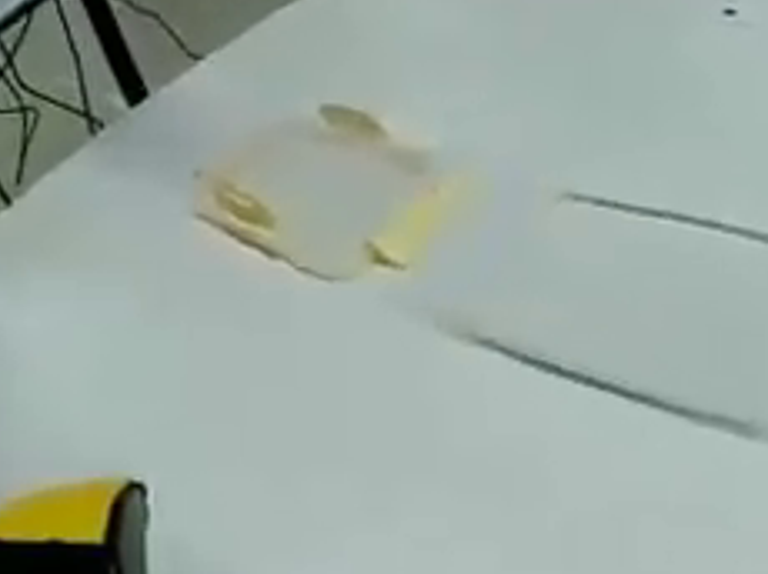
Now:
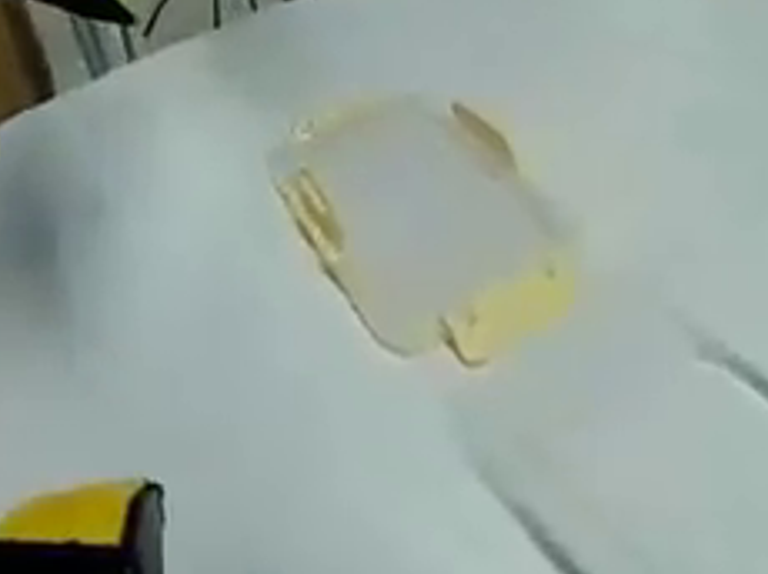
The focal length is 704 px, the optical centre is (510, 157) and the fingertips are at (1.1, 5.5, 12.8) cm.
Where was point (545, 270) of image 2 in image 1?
[431, 190]
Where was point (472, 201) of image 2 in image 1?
[356, 169]
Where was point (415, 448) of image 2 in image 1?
[380, 330]
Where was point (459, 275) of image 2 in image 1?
[371, 213]
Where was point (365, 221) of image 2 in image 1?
[282, 210]
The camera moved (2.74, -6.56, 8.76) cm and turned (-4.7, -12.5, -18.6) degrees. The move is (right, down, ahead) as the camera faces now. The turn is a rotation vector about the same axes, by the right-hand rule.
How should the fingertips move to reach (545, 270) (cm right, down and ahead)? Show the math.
In image 1: (431, 190)
Lens distortion: small
Without the rotation = (431, 190) rotated by (4.7, 12.5, 18.6) degrees = (586, 131)
Parallax in y = 131 − 270 = -139 px
Pixels from centre = 131 − 157 = -26 px
Depth = (focal length × move down − pixels from centre × move ahead) ÷ parallax = (704 × (-6.56) − (-26) × 8.76) ÷ (-139) = (-4618.24 − (-227.76)) ÷ (-139) = -4390.48 ÷ (-139) = 31.6 cm
Right of the camera = (x − centre x) × depth ÷ focal length = (545 − 510) × 31.6 ÷ 704 = 1.6 cm
Down from the camera = (y − centre y) × depth ÷ focal length = (270 − 157) × 31.6 ÷ 704 = 5.1 cm
From the fingertips = (right, down, depth) − fingertips = (1.6, 5.1, 31.6) − (1.1, 5.5, 12.8) = (0.5, -0.4, 18.8) cm
Between the fingers? no
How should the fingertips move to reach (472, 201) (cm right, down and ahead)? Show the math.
In image 1: (356, 169)
Lens distortion: small
Without the rotation = (356, 169) rotated by (4.7, 12.5, 18.6) degrees = (522, 88)
Parallax in y = 88 − 201 = -113 px
Pixels from centre = 88 − 157 = -69 px
Depth = (focal length × move down − pixels from centre × move ahead) ÷ parallax = (704 × (-6.56) − (-69) × 8.76) ÷ (-113) = (-4618.24 − (-604.44)) ÷ (-113) = -4013.8 ÷ (-113) = 35.5 cm
Right of the camera = (x − centre x) × depth ÷ focal length = (472 − 510) × 35.5 ÷ 704 = -1.9 cm
Down from the camera = (y − centre y) × depth ÷ focal length = (201 − 157) × 35.5 ÷ 704 = 2.2 cm
From the fingertips = (right, down, depth) − fingertips = (-1.9, 2.2, 35.5) − (1.1, 5.5, 12.8) = (-3.0, -3.3, 22.7) cm
Between the fingers? no
